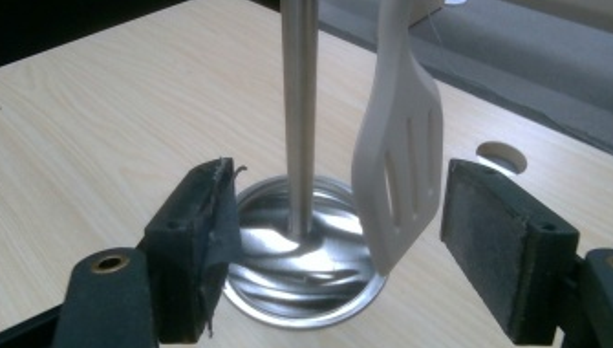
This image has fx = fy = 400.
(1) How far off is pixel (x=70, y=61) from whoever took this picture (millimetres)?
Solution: 523 mm
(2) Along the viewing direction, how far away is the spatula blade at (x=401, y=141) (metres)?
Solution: 0.18 m
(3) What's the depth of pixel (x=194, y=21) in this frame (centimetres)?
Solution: 61 cm
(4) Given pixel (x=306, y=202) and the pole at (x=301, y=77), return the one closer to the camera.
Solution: the pole at (x=301, y=77)
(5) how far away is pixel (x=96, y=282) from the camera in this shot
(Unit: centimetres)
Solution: 6 cm
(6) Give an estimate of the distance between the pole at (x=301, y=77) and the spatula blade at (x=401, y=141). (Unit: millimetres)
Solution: 68 mm
